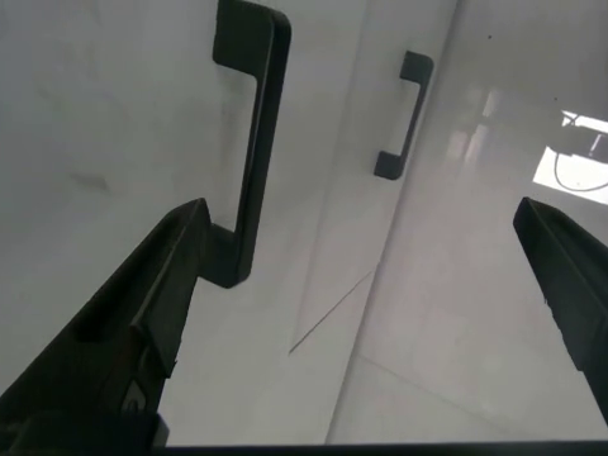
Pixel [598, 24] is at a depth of forty-two centimetres.
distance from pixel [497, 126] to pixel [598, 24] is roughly fourteen centimetres
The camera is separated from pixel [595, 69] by forty-four centimetres.
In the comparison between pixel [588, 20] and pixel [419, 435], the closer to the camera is pixel [588, 20].
